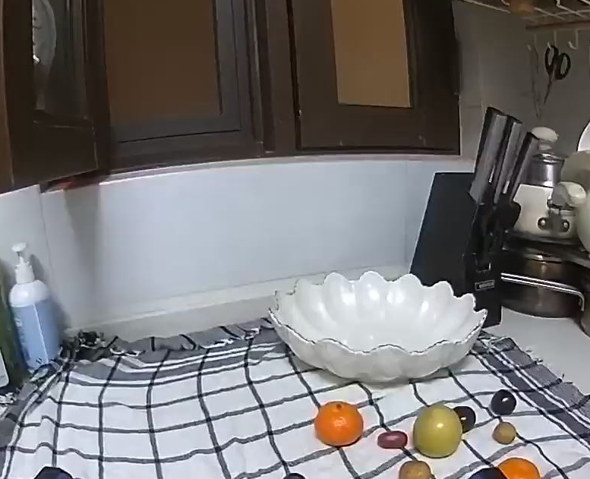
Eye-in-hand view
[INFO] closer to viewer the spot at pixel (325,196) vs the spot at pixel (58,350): spot at pixel (58,350)
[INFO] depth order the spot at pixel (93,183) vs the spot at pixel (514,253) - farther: spot at pixel (514,253)
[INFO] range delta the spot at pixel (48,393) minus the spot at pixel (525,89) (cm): -31
